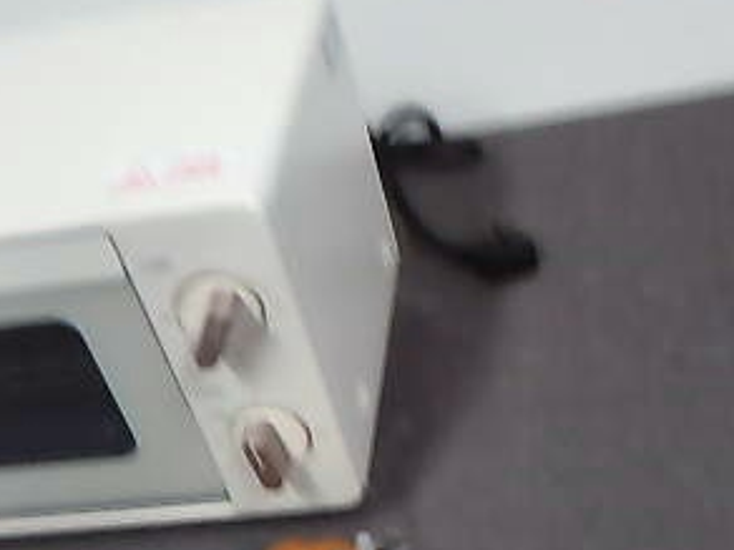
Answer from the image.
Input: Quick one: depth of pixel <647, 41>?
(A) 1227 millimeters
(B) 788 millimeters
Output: B
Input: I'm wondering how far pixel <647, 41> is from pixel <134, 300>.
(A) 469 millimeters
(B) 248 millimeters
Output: A
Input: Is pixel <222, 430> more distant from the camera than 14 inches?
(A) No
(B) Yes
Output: B
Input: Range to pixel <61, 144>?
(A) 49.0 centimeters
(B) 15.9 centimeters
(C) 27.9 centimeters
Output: A
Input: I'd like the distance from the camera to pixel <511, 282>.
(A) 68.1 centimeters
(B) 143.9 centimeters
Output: A
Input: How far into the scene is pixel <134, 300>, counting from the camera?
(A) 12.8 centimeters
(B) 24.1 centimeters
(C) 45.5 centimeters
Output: C
